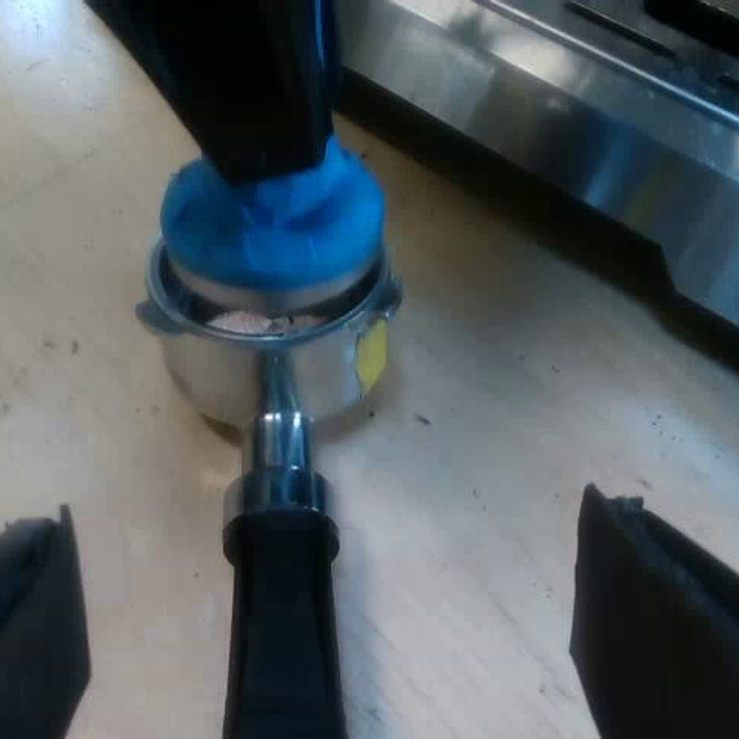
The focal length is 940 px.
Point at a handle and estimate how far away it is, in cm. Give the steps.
Pixel: (282, 684)
Opposite edges: (233, 624), (334, 624)
Span in the image = 334 - 233 = 101 px
Physical span ≈ 2.0 cm
Distance from the camera = focal length · physical span / span in the image = 940 · 2.0 / 101 = 18.6 cm
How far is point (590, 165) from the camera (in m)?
0.259
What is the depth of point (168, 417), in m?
0.247
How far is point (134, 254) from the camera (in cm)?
28.4
